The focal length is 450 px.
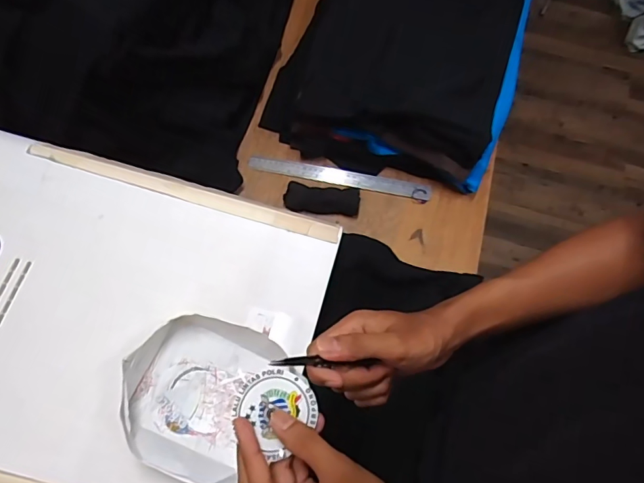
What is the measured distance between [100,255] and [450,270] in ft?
1.729

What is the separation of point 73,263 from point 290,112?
1.362 ft

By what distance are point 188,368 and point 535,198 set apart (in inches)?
60.11

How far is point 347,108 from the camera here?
0.707m

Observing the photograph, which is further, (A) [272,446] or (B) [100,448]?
(B) [100,448]

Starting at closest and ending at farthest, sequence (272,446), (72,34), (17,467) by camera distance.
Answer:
(272,446) < (17,467) < (72,34)

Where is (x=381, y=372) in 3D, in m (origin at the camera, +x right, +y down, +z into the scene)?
(0.051, 0.111, 0.379)

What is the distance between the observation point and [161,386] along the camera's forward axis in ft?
1.686

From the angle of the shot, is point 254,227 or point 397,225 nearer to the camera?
point 254,227

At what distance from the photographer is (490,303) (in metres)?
0.405

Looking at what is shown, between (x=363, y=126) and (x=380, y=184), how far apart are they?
0.363 ft

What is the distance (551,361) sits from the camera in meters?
0.433

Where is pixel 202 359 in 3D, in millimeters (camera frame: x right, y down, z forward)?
(-139, 137, 526)

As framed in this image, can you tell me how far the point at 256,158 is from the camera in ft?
2.653

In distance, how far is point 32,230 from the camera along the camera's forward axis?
22.53 inches

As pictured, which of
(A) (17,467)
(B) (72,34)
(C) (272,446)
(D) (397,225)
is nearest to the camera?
(C) (272,446)

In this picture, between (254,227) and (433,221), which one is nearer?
(254,227)

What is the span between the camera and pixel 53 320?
0.543 m

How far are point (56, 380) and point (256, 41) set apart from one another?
1.872 feet

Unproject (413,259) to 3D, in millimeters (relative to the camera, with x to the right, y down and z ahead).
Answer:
(155, 30, 760)

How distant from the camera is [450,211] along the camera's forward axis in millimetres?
786

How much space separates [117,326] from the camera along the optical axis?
54.3cm

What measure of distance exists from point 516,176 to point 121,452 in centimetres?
160.7
